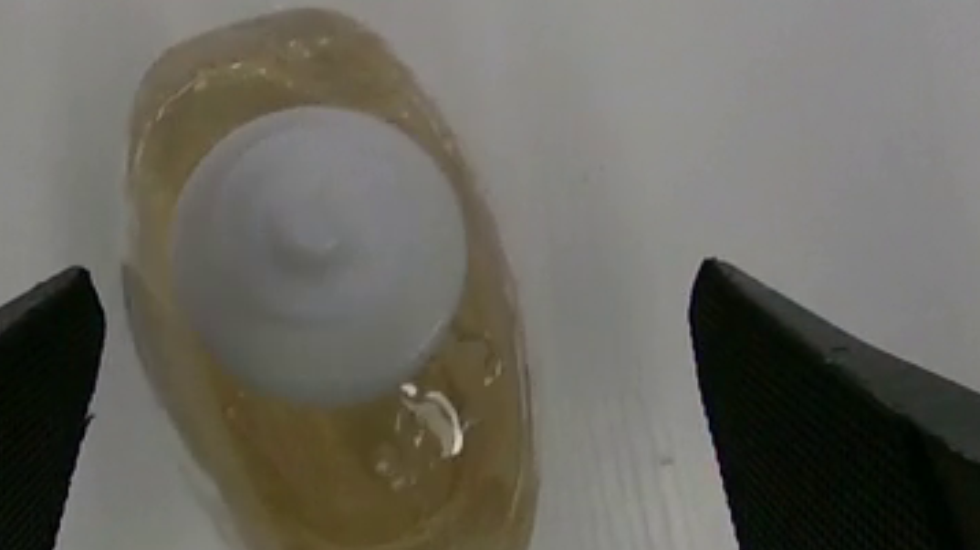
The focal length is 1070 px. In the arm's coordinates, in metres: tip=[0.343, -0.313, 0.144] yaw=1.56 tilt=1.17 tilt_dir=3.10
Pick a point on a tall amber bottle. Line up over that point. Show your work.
Tall amber bottle: at (316, 272)
Spot straight below the gripper: (392, 291)
Error right in the picture ~ -0.010 m
Error up in the picture ~ -0.005 m
Picture right, in the arm's axes = (cos(yaw), sin(yaw)) = (cos(1.56), sin(1.56)) = (0.011, 1.000)
Picture up, in the arm's axes = (-sin(yaw), cos(yaw)) = (-1.000, 0.011)
Move = error right * picture right + error up * picture up = -0.010 * (0.011, 1.000) + (-0.005) * (-1.000, 0.011) = (0.005, -0.010) m
Target = tip + move = (0.343, -0.313) + (0.005, -0.010) = (0.348, -0.323) m
Distance to move = sqrt(0.005**2 + (-0.010)**2) = 0.011 m
Lined up before the move (within 0.02 m)? 0.011 < 0.02, so yes
